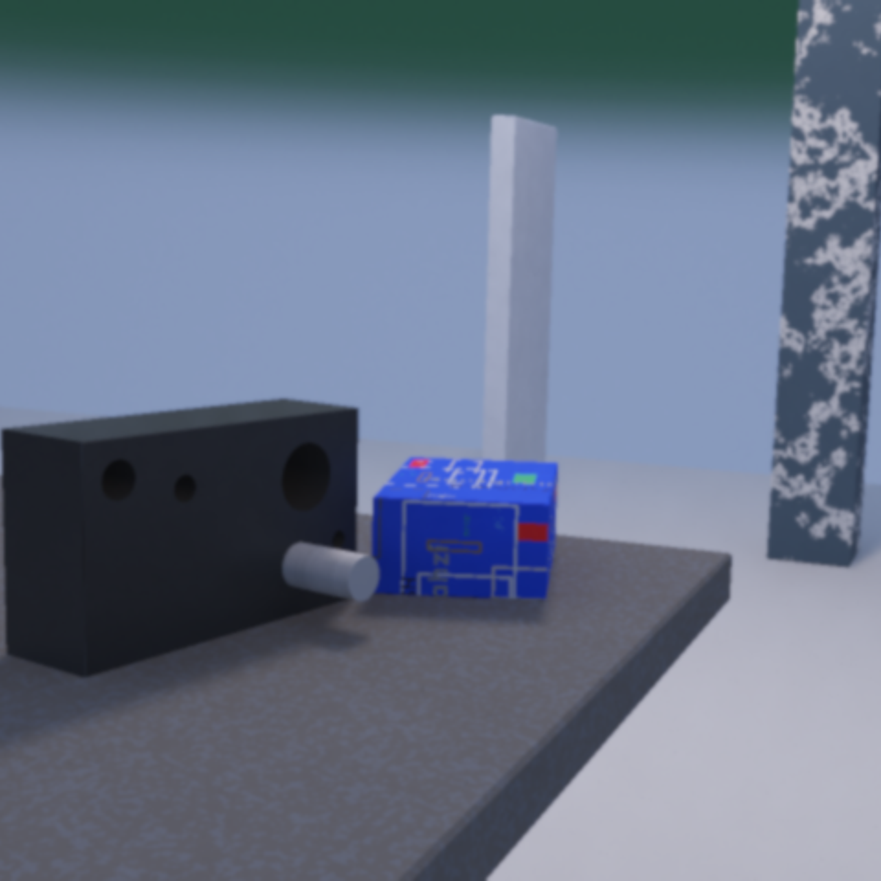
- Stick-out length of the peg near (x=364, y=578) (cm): 3.9
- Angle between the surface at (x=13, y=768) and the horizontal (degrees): 0
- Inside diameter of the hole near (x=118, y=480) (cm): 1.6
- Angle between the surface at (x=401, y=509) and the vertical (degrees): 1
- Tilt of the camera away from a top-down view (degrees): 82
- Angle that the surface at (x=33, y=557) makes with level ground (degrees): 90
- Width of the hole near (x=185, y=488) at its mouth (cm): 1.2
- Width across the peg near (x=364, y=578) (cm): 2.0
